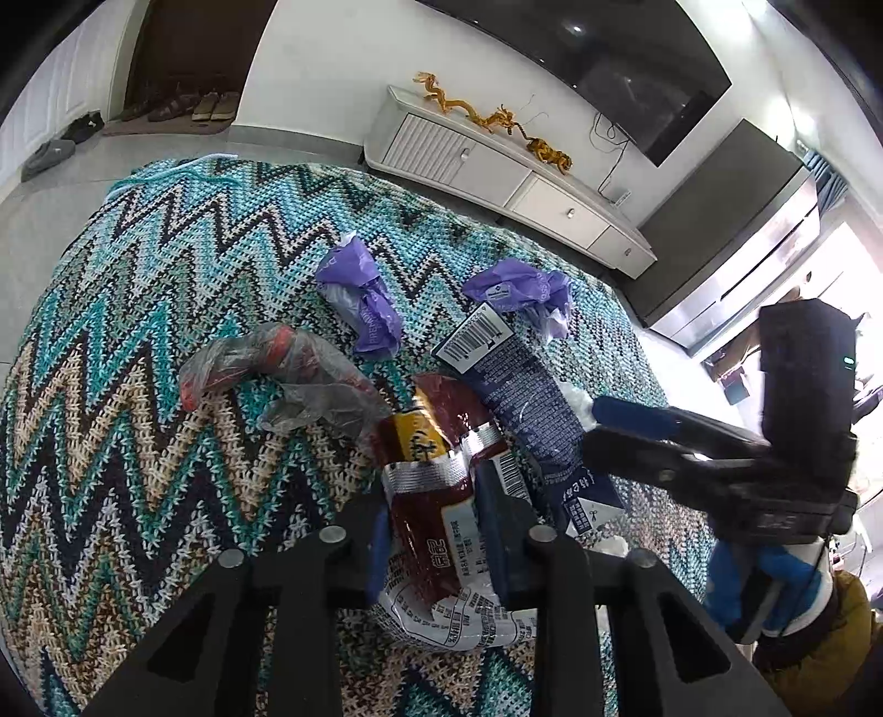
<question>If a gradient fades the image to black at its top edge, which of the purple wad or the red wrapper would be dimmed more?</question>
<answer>the purple wad</answer>
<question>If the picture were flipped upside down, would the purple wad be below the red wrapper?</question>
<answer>yes</answer>
